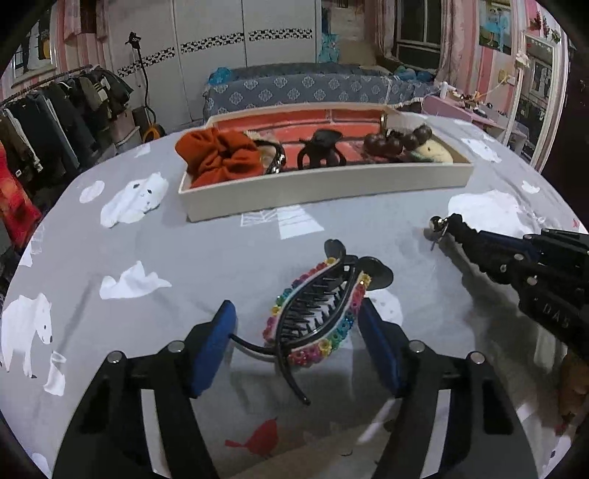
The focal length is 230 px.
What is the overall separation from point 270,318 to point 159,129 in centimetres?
319.4

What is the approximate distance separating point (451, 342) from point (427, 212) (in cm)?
13.1

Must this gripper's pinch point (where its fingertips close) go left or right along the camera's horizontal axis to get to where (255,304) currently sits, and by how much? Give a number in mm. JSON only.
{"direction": "left", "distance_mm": 25}

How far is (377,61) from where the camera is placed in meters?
2.462

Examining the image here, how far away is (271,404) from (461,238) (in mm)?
173

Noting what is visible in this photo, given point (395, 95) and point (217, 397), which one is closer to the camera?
point (217, 397)

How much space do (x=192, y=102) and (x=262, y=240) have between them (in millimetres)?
3381

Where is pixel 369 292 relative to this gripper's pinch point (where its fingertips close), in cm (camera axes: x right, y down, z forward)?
(5.0, -0.1, 1.2)

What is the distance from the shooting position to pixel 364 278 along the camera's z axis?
4.59 inches

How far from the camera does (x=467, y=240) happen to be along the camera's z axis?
0.447 ft

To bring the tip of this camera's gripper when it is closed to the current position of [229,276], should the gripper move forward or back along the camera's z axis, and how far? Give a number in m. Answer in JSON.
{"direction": "forward", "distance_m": 0.024}

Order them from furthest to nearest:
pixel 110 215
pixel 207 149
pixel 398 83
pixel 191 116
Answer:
pixel 191 116 > pixel 398 83 > pixel 110 215 > pixel 207 149

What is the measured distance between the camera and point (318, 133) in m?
0.210

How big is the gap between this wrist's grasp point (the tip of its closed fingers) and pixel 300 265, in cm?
3.5

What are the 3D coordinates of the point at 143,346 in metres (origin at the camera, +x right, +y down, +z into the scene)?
(-0.102, 0.070, 0.115)

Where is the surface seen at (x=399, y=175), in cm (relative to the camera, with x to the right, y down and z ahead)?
(10.2, -6.5, 20.0)

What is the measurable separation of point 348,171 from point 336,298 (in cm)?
12.1

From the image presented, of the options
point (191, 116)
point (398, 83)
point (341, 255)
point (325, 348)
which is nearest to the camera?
point (325, 348)

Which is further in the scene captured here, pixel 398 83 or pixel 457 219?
pixel 398 83

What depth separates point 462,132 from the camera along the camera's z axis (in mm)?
370

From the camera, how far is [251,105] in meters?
1.190

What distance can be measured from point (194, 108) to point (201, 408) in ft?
11.454

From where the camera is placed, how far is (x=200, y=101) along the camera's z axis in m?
2.565

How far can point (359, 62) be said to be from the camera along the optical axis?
100.52 inches

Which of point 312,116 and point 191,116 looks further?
point 191,116

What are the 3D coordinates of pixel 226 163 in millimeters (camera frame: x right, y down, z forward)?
(-61, -70, 188)

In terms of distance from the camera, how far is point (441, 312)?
126mm
